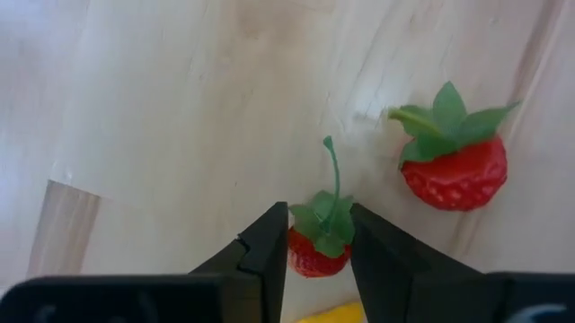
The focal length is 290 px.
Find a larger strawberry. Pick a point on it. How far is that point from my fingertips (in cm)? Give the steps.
Where the fingertips would meet: pixel (316, 215), depth ~ 11.0 cm
Larger strawberry: pixel (452, 161), depth ~ 8.9 cm
Forward = object depth - fingertip depth = 8.9 - 11.0 = -2.1 cm
Right of the fingertips ~ 4.0 cm
Down from the fingertips ~ -2.0 cm
Distance = sqrt(forward**2 + right**2 + down**2) = sqrt((-2.1)**2 + 4.0**2 + (-2.0)**2) = 4.9 cm
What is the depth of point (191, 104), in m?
0.112
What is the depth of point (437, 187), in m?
0.091
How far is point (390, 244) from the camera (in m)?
0.071
